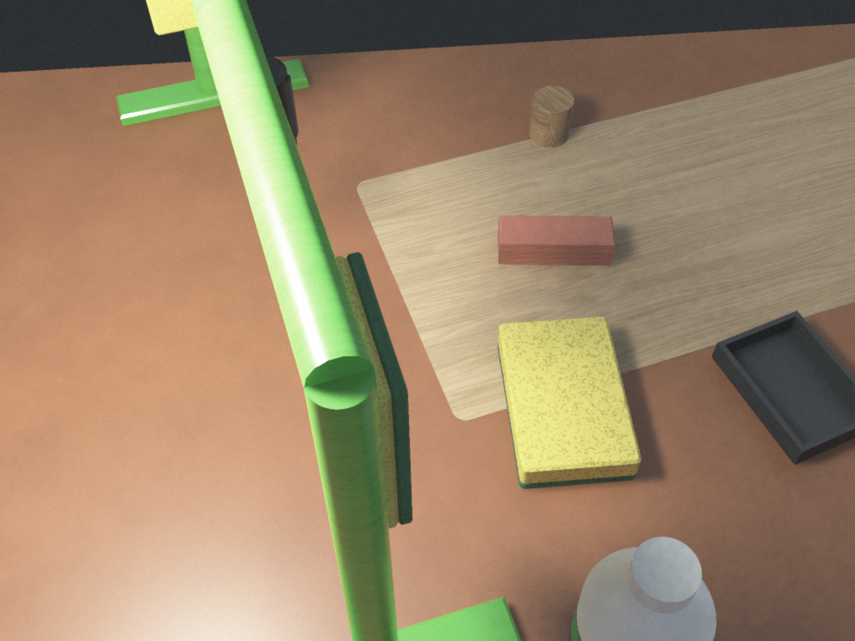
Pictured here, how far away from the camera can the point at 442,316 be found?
2.331 feet

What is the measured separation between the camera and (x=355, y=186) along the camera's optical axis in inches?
31.14

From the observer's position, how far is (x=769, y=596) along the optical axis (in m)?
0.584

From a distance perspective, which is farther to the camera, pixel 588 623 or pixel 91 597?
pixel 91 597

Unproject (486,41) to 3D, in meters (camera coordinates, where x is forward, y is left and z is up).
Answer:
(2.081, -0.123, 0.586)

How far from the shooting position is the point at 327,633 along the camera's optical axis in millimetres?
572

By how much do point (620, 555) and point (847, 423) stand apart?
0.850ft

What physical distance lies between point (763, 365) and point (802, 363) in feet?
0.090

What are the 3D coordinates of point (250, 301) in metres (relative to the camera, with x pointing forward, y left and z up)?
(0.720, 0.128, 0.014)

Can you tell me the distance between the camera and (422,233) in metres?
0.759

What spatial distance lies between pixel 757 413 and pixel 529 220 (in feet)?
0.691

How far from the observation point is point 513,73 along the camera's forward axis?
2.867 ft

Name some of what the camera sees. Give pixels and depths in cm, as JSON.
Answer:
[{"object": "tray", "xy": [791, 385], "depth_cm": 67.0}, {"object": "block", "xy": [555, 240], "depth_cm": 71.9}]

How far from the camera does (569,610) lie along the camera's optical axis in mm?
579

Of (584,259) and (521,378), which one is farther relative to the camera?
(584,259)

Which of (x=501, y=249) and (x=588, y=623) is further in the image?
(x=501, y=249)

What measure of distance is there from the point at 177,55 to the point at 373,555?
1.838m

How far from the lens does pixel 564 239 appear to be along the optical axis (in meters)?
0.720
